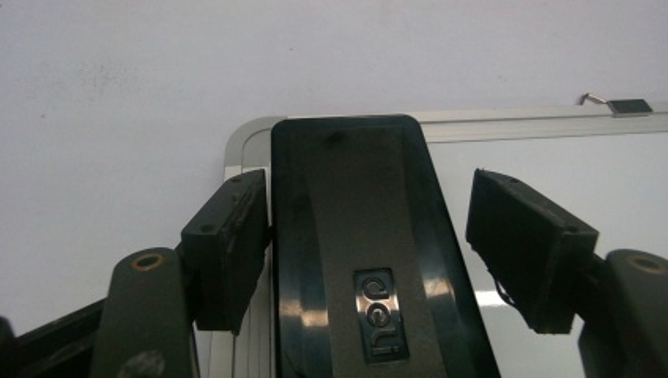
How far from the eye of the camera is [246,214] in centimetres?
7.5

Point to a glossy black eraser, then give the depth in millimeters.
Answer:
(367, 259), 78 millimeters

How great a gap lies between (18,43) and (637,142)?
0.31 m

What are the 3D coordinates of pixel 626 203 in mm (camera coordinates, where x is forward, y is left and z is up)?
(137, -118, -6)

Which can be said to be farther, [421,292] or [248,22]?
[248,22]

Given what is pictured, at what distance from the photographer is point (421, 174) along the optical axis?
0.299 ft

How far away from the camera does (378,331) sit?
69 mm

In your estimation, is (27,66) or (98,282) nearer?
(98,282)

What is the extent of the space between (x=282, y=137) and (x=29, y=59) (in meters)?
0.17

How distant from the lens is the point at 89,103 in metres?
0.16

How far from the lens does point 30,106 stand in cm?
16.0

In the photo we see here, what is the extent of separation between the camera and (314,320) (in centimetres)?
7.0

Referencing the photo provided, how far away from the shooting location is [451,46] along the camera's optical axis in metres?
0.20

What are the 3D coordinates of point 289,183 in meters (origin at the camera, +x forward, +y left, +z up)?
(0.089, 0.012, 0.002)

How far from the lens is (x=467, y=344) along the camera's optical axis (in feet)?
0.22

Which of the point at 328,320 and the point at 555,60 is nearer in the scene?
the point at 328,320

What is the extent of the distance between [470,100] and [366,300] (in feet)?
0.46

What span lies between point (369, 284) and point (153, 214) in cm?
9.8
